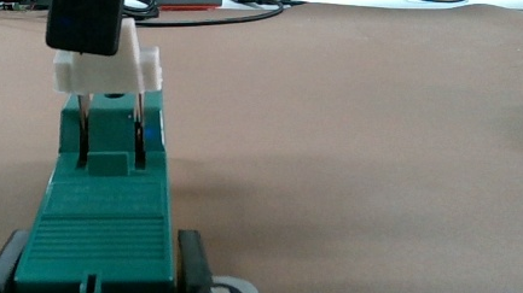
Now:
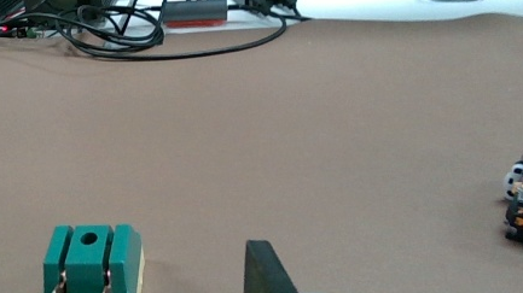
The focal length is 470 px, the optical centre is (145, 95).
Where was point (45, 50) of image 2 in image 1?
[34, 19]
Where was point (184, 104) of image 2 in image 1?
[189, 53]
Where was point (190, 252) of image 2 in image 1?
[217, 152]
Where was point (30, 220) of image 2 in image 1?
[27, 130]
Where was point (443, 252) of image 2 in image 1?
[499, 152]
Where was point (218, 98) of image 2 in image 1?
[223, 50]
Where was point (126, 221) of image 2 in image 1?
hidden
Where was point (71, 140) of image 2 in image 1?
hidden
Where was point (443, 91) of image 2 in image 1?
[454, 49]
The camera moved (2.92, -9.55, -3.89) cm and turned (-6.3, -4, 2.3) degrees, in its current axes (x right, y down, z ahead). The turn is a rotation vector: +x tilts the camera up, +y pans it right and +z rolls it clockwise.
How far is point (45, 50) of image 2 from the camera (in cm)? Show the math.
In image 1: (34, 19)
Lens distortion: small
Corrected for the turn = (34, 19) rotated by (6.3, 4, -2.3) degrees = (62, -30)
Parallax in y = -30 - 50 = -80 px
Pixels from centre = -30 - 95 = -125 px
Depth = (focal length * move down - pixels from centre * move ahead) / parallax = (470 * (-9.55) - (-125) * (-3.89)) / (-80) = (-4488.5 - 486.25) / (-80) = -4974.75 / (-80) = 62.2 cm
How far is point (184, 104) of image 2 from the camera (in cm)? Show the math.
In image 1: (189, 53)
Lens distortion: small
Corrected for the turn = (189, 53) rotated by (6.3, 4, -2.3) degrees = (221, -3)
Parallax in y = -3 - 104 = -107 px
Pixels from centre = -3 - 95 = -98 px
Depth = (focal length * move down - pixels from centre * move ahead) / parallax = (470 * (-9.55) - (-98) * (-3.89)) / (-107) = (-4488.5 - 381.22) / (-107) = -4869.72 / (-107) = 45.5 cm
